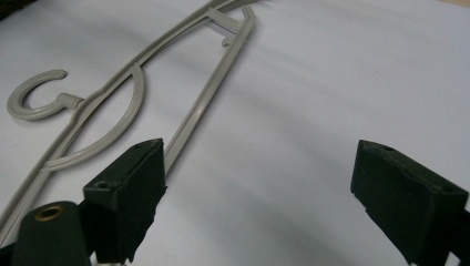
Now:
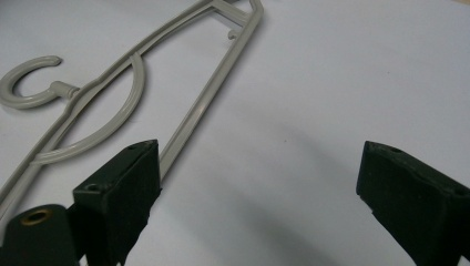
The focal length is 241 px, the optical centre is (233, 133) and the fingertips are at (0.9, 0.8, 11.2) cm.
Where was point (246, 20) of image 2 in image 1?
[239, 28]
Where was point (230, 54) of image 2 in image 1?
[224, 61]
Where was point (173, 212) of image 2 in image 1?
[179, 209]
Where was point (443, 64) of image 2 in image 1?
[432, 63]
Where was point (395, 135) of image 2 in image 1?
[387, 133]
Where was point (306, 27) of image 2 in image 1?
[297, 31]
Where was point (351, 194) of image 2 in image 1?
[346, 192]
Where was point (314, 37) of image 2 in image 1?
[305, 40]
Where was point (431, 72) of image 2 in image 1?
[421, 71]
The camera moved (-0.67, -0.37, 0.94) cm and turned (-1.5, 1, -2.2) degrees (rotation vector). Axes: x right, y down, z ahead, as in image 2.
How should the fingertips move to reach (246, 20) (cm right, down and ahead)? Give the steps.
In image 1: (239, 28)
Lens distortion: small
Corrected for the turn = (239, 28) rotated by (1.5, -1, 2.2) degrees = (239, 21)
Shift in x = 239 - 246 = -7 px, too small to triangulate
Depth: about 23.4 cm
Right of the camera = (x - centre x) * depth / focal length = (246 - 233) * 23.4 / 241 = 1.3 cm
Down from the camera = (y - centre y) * depth / focal length = (20 - 133) * 23.4 / 241 = -11.0 cm
From the fingertips = (right, down, depth) - fingertips = (1.3, -11.0, 23.4) - (0.9, 0.8, 11.2) = (0.4, -11.8, 12.2) cm
If I closed now, would that point be between the fingertips? no
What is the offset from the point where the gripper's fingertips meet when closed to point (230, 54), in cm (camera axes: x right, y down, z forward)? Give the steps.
In image 1: (224, 61)
Lens distortion: small
Corrected for the turn = (224, 61) rotated by (1.5, -1, 2.2) degrees = (223, 54)
Shift in x = 223 - 230 = -7 px, too small to triangulate
Depth: about 21.3 cm
Right of the camera = (x - centre x) * depth / focal length = (230 - 233) * 21.3 / 241 = -0.3 cm
Down from the camera = (y - centre y) * depth / focal length = (54 - 133) * 21.3 / 241 = -7.0 cm
From the fingertips = (right, down, depth) - fingertips = (-0.3, -7.0, 21.3) - (0.9, 0.8, 11.2) = (-1.2, -7.8, 10.1) cm
If I closed now, would that point be between the fingertips? no
